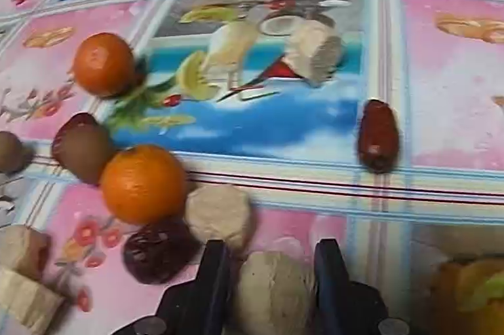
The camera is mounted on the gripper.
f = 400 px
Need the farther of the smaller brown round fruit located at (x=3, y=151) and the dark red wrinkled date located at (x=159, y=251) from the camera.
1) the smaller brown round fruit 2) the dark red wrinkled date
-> 1
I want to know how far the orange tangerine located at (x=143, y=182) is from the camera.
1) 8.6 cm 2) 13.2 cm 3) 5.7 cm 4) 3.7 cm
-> 2
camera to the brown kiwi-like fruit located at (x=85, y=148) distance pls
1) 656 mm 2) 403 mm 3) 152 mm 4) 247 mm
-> 3
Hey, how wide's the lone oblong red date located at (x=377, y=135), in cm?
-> 1.6 cm.
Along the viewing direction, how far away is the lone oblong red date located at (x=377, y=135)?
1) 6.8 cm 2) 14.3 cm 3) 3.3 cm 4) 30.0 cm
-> 2
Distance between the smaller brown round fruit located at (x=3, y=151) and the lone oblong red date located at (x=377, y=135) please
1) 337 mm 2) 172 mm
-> 2
